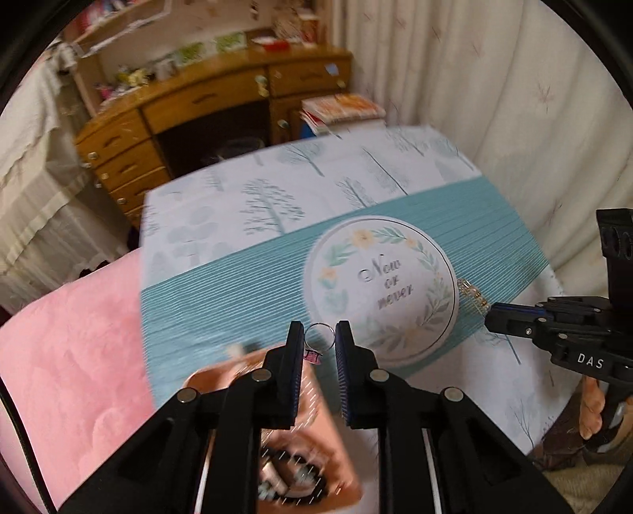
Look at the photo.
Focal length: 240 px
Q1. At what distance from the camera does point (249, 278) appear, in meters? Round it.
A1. Looking through the camera, point (249, 278) is about 0.29 m away.

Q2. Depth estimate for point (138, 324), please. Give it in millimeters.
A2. Relative to the camera, point (138, 324) sits at a depth of 382 mm.

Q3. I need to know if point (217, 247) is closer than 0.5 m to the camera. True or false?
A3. true

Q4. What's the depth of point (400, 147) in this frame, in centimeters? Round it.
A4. Along the camera's viewing axis, point (400, 147) is 43 cm out.

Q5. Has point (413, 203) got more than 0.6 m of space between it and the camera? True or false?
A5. false

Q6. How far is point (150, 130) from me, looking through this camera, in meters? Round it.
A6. The distance from the camera to point (150, 130) is 0.67 m.

